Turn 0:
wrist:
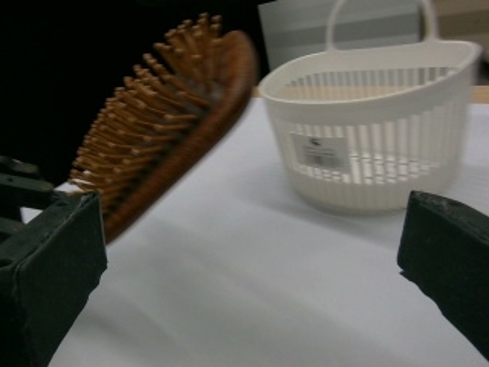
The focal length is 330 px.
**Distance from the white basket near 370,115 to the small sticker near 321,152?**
5 centimeters.

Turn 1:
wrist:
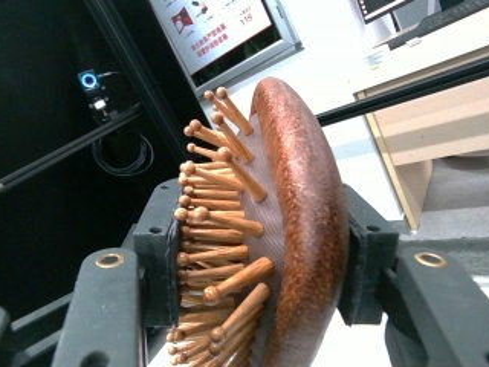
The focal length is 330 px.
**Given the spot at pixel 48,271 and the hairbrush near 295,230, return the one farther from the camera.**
The spot at pixel 48,271.

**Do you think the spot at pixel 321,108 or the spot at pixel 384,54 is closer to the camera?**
The spot at pixel 384,54.

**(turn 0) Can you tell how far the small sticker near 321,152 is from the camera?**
26 centimeters.

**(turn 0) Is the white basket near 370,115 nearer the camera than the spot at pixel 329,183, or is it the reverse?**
The white basket near 370,115.

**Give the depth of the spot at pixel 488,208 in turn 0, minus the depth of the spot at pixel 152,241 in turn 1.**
17 centimeters.

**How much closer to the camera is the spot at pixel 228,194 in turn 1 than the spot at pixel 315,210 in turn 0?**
20 centimeters.

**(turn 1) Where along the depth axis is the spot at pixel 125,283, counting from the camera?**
6 centimeters.

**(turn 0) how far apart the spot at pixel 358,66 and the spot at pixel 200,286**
24 centimeters.

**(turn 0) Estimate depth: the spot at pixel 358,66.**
31 centimeters.

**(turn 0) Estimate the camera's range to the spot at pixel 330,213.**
29 centimeters.

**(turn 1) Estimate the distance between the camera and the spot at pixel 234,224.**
8 centimeters.

